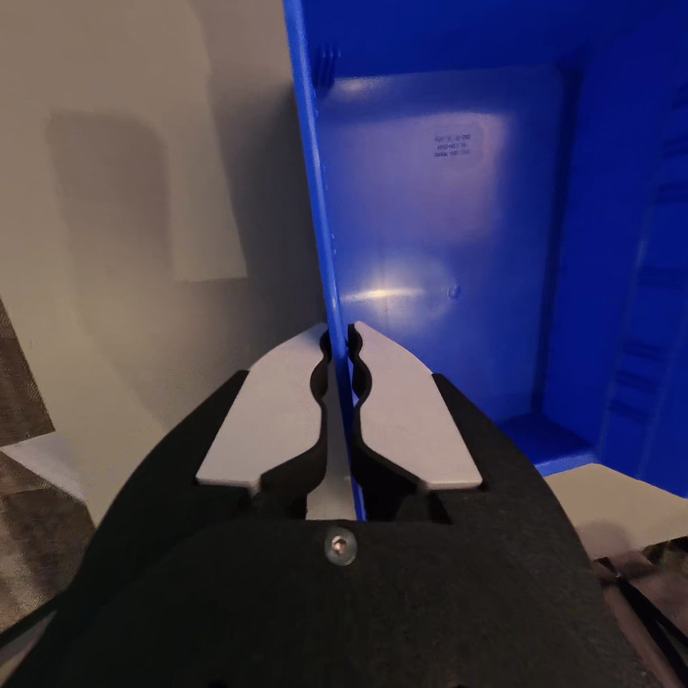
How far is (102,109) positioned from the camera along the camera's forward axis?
145 millimetres

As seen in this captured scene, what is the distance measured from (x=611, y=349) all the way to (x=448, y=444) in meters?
0.21

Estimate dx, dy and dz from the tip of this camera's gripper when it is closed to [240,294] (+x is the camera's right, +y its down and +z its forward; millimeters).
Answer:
(-66, -24, 41)

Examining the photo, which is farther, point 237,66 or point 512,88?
point 512,88

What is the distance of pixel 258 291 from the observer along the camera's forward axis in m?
0.19

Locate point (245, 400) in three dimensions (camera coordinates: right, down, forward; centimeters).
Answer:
(-2.9, 1.6, 8.4)

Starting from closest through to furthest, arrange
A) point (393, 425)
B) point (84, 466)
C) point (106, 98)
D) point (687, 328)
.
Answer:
point (393, 425), point (106, 98), point (687, 328), point (84, 466)

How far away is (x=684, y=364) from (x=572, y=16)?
0.20 m

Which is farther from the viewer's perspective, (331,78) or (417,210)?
(417,210)

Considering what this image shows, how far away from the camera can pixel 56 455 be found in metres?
0.37

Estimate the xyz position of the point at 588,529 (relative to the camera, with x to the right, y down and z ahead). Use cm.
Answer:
(29.6, 22.5, 35.0)

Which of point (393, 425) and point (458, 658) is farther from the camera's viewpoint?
point (393, 425)

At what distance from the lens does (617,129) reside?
6.89 inches

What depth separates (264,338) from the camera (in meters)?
0.20

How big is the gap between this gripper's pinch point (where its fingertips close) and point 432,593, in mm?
111

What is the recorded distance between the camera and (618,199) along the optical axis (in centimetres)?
18.2

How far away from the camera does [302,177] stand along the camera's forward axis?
17.3cm

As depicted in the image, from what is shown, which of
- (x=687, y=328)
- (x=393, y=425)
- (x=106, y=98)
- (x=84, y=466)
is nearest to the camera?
(x=393, y=425)

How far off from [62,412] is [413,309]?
0.800 ft

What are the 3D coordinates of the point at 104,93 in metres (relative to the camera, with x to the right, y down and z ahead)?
(-0.119, -0.124, 0.144)

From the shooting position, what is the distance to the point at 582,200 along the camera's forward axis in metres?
0.20

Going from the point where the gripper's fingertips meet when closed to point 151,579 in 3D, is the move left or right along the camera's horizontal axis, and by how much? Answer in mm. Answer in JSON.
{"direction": "left", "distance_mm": 29}

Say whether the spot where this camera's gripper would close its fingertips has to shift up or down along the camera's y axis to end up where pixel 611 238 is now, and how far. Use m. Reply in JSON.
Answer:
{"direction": "up", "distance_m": 0.061}

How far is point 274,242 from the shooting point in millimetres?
180

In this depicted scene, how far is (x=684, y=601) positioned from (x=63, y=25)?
767mm

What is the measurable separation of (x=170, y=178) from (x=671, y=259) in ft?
0.94

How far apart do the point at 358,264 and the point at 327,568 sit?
0.17 meters
